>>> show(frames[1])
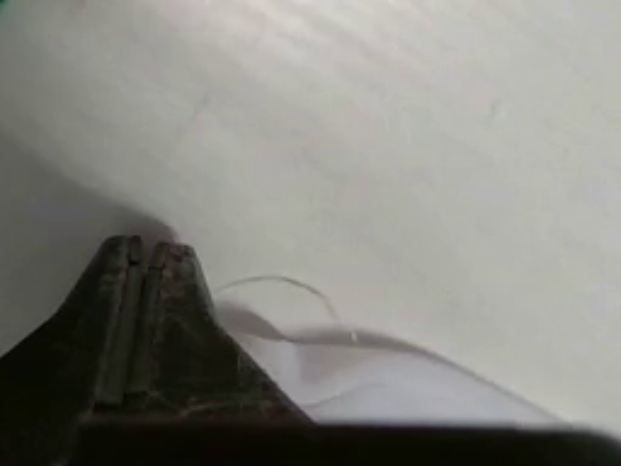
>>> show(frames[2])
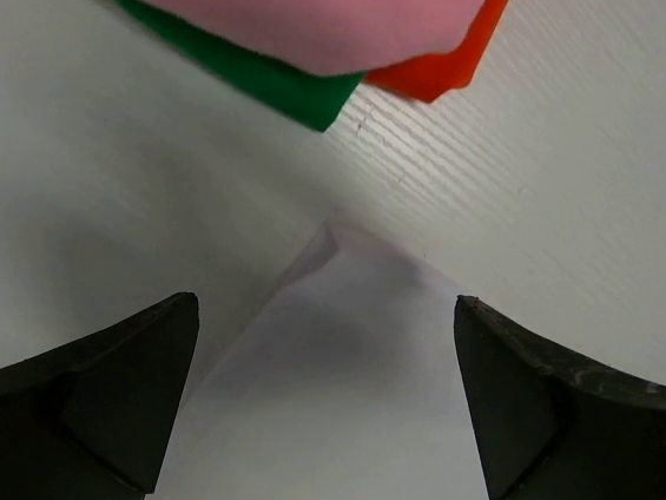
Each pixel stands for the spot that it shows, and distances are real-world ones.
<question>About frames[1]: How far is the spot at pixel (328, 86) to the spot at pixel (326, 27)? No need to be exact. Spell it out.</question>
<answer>one centimetre</answer>
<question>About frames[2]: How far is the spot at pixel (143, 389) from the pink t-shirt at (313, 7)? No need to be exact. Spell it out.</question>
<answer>ten centimetres</answer>
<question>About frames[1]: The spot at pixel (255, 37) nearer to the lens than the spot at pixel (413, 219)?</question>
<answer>yes</answer>
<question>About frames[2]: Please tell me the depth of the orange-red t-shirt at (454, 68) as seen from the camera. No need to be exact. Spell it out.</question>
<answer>fifteen centimetres</answer>
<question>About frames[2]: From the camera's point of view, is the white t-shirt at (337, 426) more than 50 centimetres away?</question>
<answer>no</answer>
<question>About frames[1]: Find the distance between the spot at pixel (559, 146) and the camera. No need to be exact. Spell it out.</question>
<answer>seventeen centimetres</answer>
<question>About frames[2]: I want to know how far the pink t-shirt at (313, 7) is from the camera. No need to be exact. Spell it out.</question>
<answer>ten centimetres</answer>
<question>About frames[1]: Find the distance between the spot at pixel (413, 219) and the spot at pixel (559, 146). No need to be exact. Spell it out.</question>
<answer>three centimetres</answer>
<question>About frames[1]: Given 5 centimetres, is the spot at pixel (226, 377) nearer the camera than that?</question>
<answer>no</answer>
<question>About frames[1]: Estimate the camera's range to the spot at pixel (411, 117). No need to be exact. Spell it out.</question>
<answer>sixteen centimetres</answer>
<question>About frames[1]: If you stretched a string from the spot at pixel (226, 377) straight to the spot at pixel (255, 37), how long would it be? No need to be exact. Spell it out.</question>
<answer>seven centimetres</answer>
